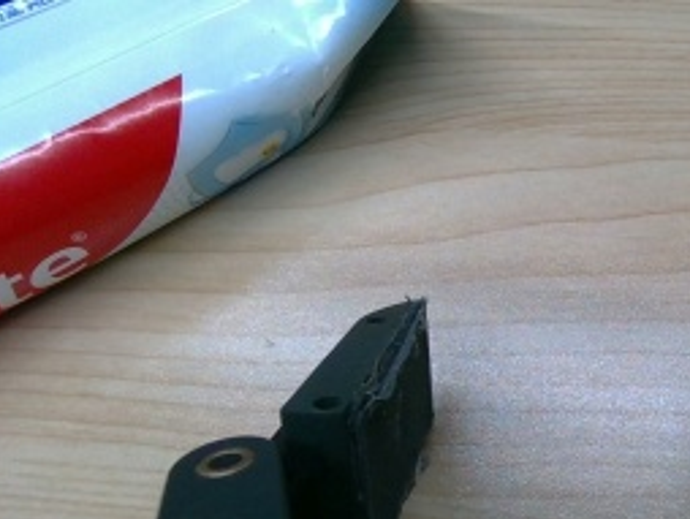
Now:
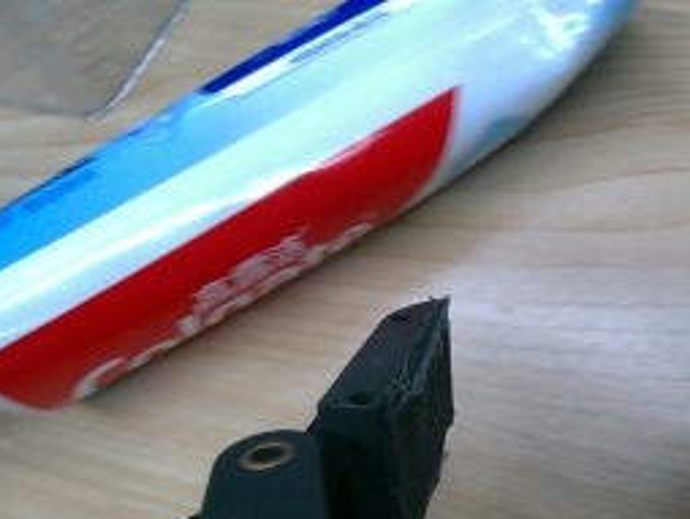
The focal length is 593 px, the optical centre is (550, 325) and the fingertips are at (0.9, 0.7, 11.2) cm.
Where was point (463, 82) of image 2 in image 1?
[187, 72]
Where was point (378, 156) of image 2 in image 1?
[76, 160]
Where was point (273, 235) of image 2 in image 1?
out of view
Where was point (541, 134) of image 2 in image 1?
[328, 143]
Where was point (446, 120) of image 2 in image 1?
[174, 118]
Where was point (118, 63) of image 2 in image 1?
out of view
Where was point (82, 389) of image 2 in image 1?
out of view
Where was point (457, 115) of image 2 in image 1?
[183, 111]
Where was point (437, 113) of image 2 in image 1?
[158, 109]
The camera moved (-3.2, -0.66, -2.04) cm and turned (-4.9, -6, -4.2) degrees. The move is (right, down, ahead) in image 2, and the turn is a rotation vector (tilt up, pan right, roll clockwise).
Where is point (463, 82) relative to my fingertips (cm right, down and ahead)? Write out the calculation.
In image 1: (187, 72)
Lens distortion: small
With the camera's turn undone = (187, 72) rotated by (4.9, 6, 4.2) degrees = (275, 2)
Disparity in x = 275 - 463 = -188 px
Pixels from centre = 275 - 550 = -275 px
Depth = (focal length * move right - pixels from centre * move ahead) / disparity = (593 * (-3.2) - (-275) * (-2.04)) / (-188) = (-1897.6 - 561) / (-188) = -2458.6 / (-188) = 13.1 cm
Right of the camera = (x - centre x) * depth / focal length = (463 - 550) * 13.1 / 593 = -1.9 cm
Down from the camera = (y - centre y) * depth / focal length = (82 - 325) * 13.1 / 593 = -5.4 cm
Offset = (right, down, depth) - fingertips = (-1.9, -5.4, 13.1) - (0.9, 0.7, 11.2) = (-2.8, -6.1, 1.9) cm
Between the fingers? no
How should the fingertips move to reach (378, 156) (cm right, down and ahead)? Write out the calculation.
In image 1: (76, 160)
Lens distortion: small
With the camera's turn undone = (76, 160) rotated by (4.9, 6, 4.2) degrees = (173, 87)
Disparity in x = 173 - 378 = -205 px
Pixels from centre = 173 - 550 = -377 px
Depth = (focal length * move right - pixels from centre * move ahead) / disparity = (593 * (-3.2) - (-377) * (-2.04)) / (-205) = (-1897.6 - 769.08) / (-205) = -2666.68 / (-205) = 13.0 cm
Right of the camera = (x - centre x) * depth / focal length = (378 - 550) * 13.0 / 593 = -3.8 cm
Down from the camera = (y - centre y) * depth / focal length = (156 - 325) * 13.0 / 593 = -3.7 cm
Offset = (right, down, depth) - fingertips = (-3.8, -3.7, 13.0) - (0.9, 0.7, 11.2) = (-4.7, -4.4, 1.8) cm
Between the fingers? no
